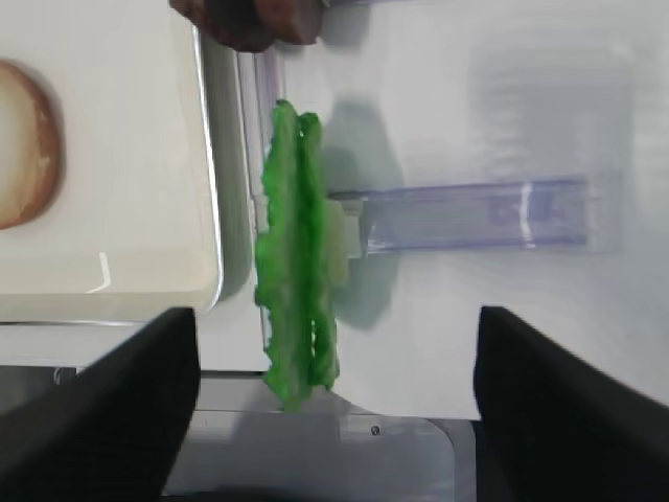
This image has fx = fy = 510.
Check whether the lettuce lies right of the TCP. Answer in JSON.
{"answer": false}
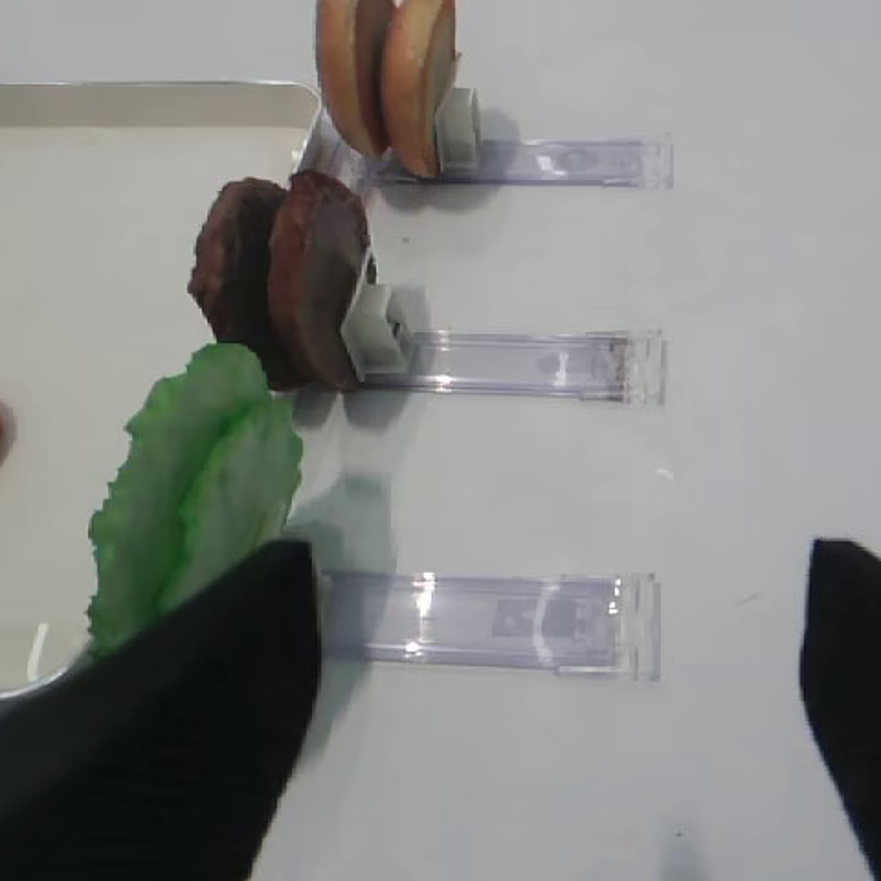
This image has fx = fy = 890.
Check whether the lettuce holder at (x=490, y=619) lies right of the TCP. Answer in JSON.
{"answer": false}
